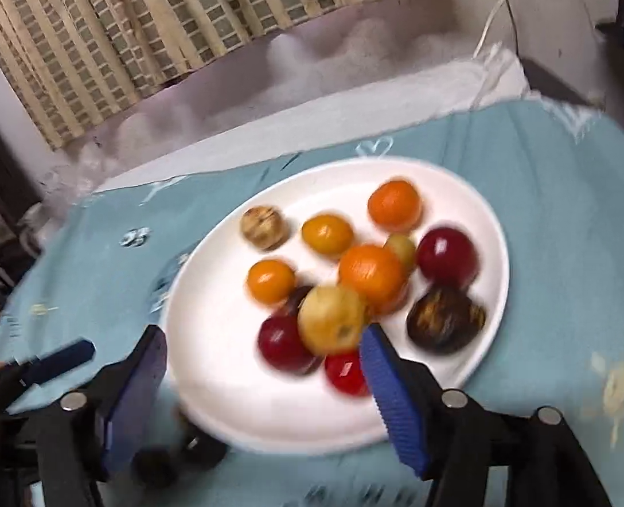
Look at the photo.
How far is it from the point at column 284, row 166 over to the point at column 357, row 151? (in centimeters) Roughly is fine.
9 cm
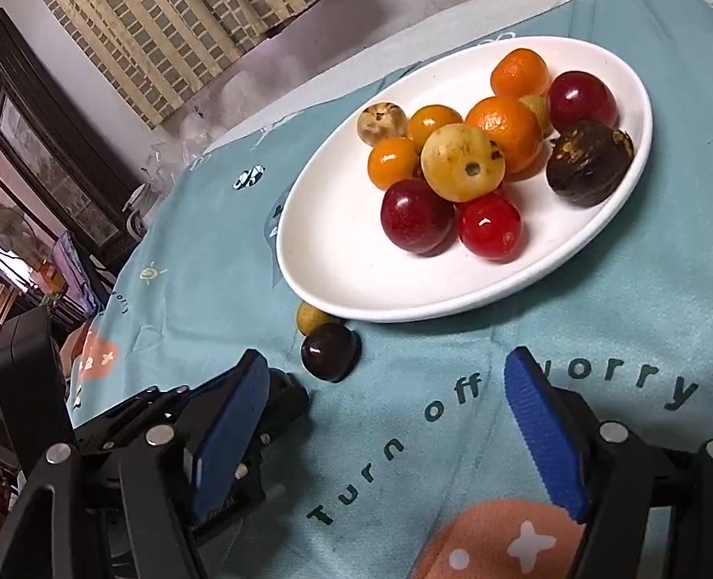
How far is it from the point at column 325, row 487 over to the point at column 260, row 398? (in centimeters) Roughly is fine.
10 cm
